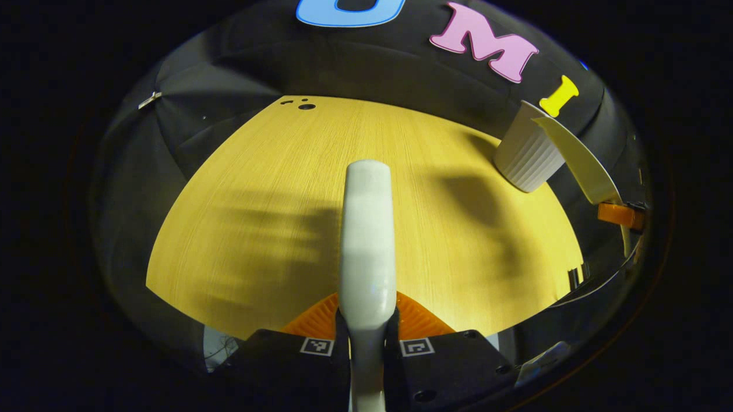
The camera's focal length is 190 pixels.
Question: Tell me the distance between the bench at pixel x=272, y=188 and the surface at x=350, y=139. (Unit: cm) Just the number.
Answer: 20.7

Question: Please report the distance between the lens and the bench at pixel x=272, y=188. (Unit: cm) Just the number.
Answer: 26.3

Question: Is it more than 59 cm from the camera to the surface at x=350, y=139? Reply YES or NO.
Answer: NO.

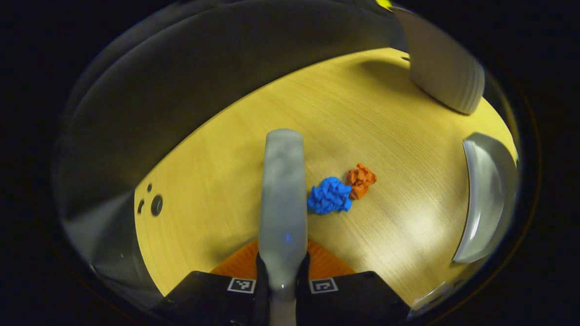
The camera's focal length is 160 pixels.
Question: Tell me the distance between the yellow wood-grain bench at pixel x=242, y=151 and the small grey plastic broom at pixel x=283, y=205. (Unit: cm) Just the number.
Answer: 14.3

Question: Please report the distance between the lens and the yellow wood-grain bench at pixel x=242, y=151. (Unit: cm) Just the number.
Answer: 22.4

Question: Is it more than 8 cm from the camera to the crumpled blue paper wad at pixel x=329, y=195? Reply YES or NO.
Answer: YES.

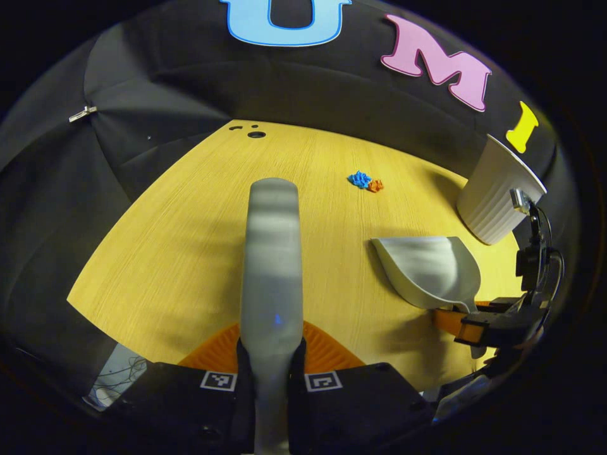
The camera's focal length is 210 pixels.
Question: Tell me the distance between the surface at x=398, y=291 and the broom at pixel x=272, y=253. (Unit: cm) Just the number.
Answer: 22.5

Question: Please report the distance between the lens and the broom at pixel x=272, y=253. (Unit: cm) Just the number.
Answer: 12.2

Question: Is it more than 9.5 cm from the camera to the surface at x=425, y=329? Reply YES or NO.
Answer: YES.

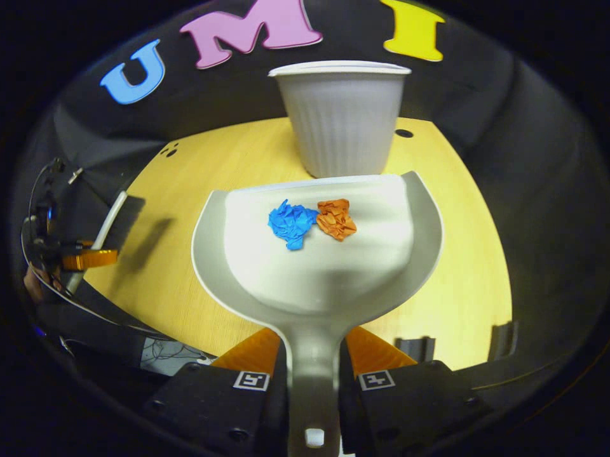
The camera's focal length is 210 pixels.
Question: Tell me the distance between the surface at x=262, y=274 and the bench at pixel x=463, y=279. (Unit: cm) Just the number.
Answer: 24.0

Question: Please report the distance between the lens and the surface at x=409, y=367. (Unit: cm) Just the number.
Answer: 5.9

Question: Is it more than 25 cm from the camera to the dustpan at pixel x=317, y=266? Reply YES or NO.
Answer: NO.

